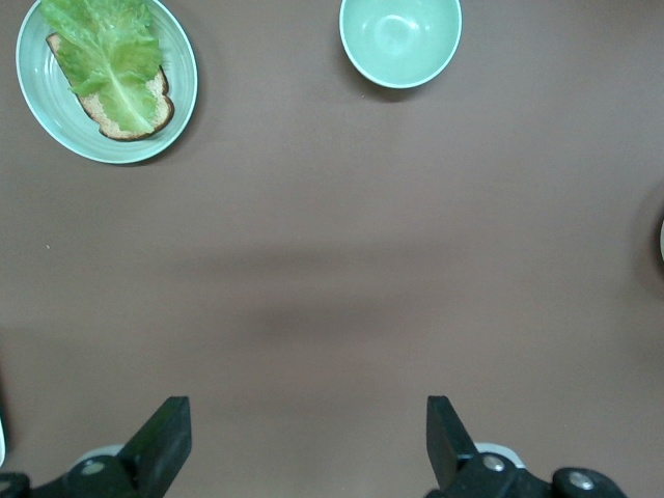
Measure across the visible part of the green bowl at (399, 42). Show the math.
Physical size ≈ 12.7 cm
Edges: (343, 44), (458, 44)
Apparent size = 458 - 343 = 115 px
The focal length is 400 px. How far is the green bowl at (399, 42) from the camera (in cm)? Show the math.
Depth = focal length · physical size / apparent size = 400 · 12.7 / 115 = 44.2 cm
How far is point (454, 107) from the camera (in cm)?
50.6
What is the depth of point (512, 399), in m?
0.595
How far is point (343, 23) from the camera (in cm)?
44.5
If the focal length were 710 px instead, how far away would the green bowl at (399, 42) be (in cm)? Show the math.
Depth = focal length · physical size / apparent size = 710 · 12.7 / 115 = 78.4 cm
